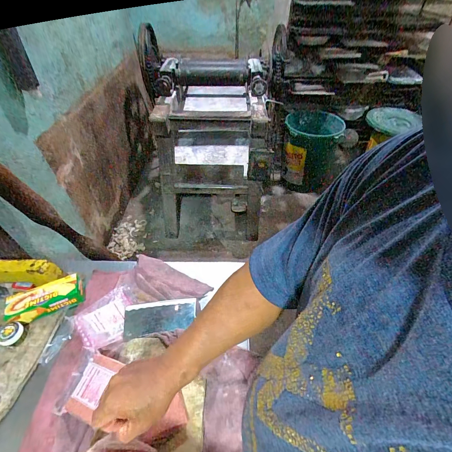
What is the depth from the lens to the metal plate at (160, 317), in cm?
63.8
